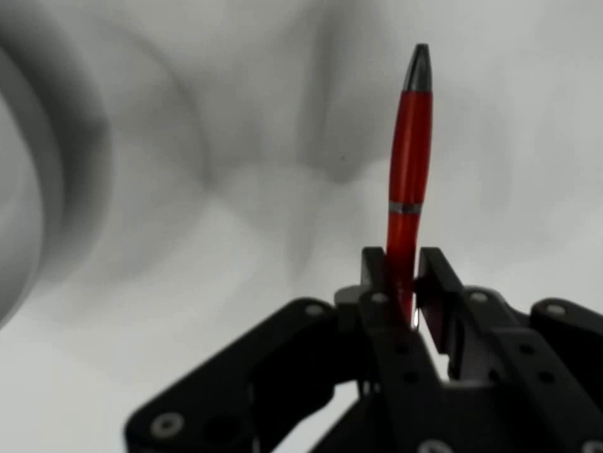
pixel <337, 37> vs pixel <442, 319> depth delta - 8.3 cm
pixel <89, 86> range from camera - 22.7 cm
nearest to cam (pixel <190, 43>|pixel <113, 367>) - pixel <190, 43>
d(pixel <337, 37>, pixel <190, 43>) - 7.0 cm
